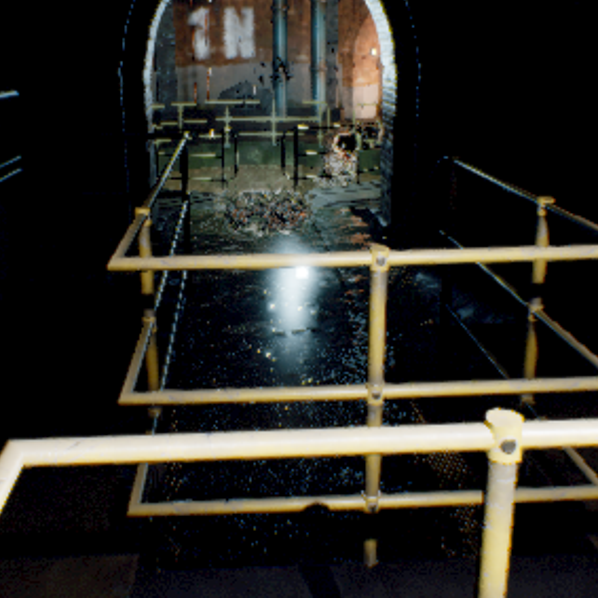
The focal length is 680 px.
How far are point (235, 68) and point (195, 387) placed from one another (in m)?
18.6

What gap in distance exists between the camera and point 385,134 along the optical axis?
9.28 meters

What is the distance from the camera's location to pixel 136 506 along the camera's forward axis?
2.58m

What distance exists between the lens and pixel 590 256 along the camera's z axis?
2375 mm

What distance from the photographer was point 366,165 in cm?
1863

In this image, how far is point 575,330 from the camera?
484 cm

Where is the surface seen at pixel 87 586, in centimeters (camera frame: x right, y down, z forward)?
(-79, 105, 258)

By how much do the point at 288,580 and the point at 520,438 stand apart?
166 cm

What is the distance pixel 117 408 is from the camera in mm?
3773

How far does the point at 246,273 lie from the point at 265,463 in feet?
14.2

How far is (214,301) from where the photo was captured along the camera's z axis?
808cm

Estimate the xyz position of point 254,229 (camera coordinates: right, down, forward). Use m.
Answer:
(-0.78, -1.22, 11.20)

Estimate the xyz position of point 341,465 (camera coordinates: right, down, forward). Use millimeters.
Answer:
(283, 1167, 5036)

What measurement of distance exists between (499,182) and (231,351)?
3.87 meters

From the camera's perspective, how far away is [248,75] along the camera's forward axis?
73.5 feet

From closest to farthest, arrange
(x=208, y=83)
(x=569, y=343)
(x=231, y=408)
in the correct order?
(x=569, y=343) < (x=231, y=408) < (x=208, y=83)

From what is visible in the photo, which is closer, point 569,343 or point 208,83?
point 569,343

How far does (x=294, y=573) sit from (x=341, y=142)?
60.7ft

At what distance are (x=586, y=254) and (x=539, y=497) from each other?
963 mm

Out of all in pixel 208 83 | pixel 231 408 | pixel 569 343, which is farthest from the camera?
pixel 208 83

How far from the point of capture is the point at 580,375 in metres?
4.22
